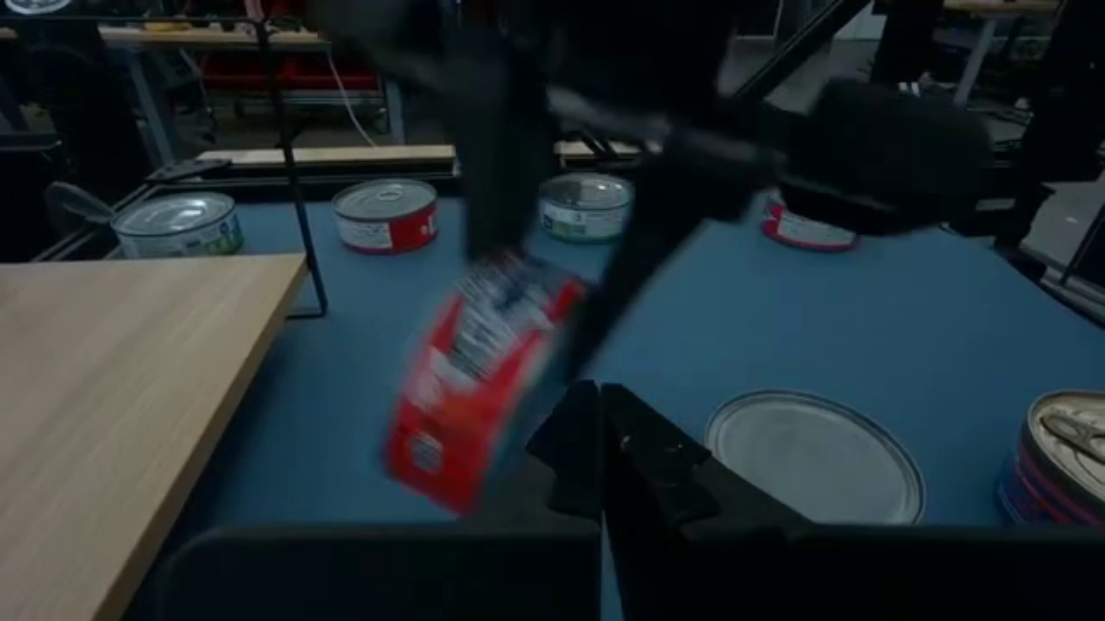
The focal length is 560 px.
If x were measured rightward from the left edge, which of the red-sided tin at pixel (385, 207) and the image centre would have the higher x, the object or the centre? The centre
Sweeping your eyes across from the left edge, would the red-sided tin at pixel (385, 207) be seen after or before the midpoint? Before
